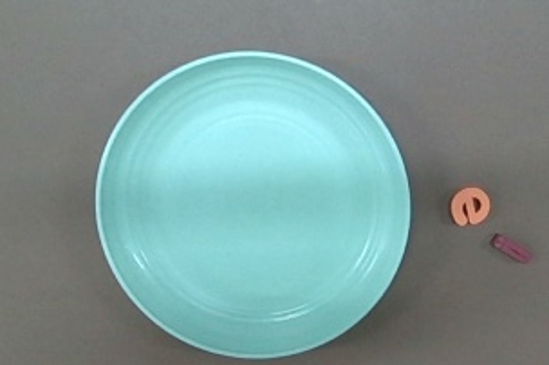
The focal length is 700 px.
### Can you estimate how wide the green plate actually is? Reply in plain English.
Probably around 7.7 inches.

